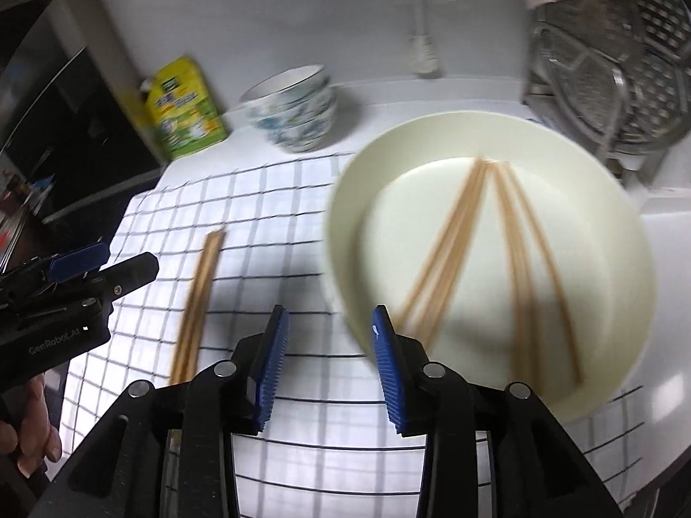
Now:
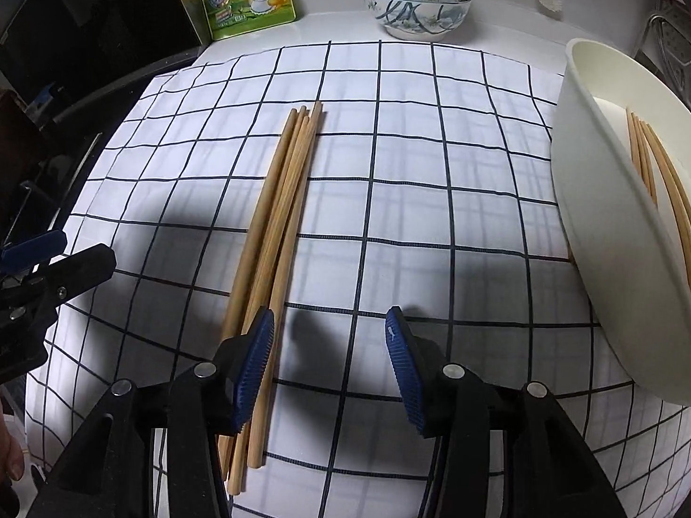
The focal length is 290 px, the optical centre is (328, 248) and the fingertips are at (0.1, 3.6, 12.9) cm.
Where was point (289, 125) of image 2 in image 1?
[204, 246]
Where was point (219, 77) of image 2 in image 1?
[171, 203]
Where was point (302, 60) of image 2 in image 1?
[218, 189]
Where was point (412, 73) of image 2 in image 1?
[282, 190]
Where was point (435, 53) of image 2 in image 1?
[300, 168]
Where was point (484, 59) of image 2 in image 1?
[337, 161]
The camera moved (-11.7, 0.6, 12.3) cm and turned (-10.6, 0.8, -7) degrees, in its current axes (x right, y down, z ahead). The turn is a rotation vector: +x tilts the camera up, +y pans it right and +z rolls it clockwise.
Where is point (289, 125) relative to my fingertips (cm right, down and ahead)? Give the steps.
Match in image 1: (204, 246)
Lens distortion: too large to triangulate
Depth by eye ≈ 18.7 cm
Right of the camera ≈ -2.8 cm
Down from the camera ≈ -8.5 cm
From the fingertips = (right, down, depth) − fingertips = (-2.8, -8.5, 18.7) − (0.1, 3.6, 12.9) = (-2.9, -12.1, 5.8) cm
If I closed now, would that point be between the fingertips? no
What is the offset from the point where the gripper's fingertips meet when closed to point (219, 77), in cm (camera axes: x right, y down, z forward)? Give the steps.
Match in image 1: (171, 203)
Lens distortion: too large to triangulate
Depth by eye ≈ 23.5 cm
Right of the camera ≈ -10.8 cm
Down from the camera ≈ -16.9 cm
From the fingertips = (right, down, depth) − fingertips = (-10.8, -16.9, 23.5) − (0.1, 3.6, 12.9) = (-10.9, -20.5, 10.6) cm
If I closed now, would that point be between the fingertips? no
